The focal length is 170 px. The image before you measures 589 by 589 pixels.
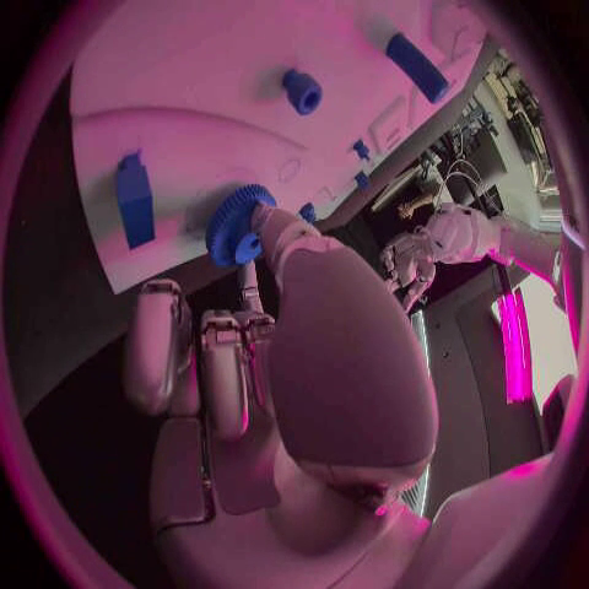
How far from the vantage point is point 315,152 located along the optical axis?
0.130m

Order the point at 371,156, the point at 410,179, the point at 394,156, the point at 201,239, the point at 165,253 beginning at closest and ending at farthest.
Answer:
the point at 165,253
the point at 201,239
the point at 371,156
the point at 394,156
the point at 410,179

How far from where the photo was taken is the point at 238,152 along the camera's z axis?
3.24 inches

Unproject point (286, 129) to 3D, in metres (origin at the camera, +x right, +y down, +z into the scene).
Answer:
(-0.002, -0.085, 0.087)

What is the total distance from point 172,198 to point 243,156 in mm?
47

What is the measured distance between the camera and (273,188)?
139 millimetres

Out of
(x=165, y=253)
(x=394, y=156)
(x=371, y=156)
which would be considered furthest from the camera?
(x=394, y=156)

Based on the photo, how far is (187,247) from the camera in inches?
4.72

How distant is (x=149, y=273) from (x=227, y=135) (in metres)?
0.103

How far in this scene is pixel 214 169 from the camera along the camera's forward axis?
0.081 meters

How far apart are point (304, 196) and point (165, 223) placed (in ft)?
0.540

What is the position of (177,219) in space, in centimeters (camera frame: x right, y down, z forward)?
(-7.3, -3.9, 8.9)

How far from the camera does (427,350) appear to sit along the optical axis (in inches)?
63.88

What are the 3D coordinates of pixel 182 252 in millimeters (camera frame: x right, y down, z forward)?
(-90, -28, 120)

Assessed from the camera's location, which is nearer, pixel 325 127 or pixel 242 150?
pixel 242 150

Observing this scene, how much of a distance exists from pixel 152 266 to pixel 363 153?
0.750 ft

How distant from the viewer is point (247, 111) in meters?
0.062

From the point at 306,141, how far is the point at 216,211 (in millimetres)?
82

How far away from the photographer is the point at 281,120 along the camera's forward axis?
7.8 cm

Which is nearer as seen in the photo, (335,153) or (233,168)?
(233,168)

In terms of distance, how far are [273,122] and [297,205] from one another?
0.436 ft

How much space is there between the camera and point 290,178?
0.143m
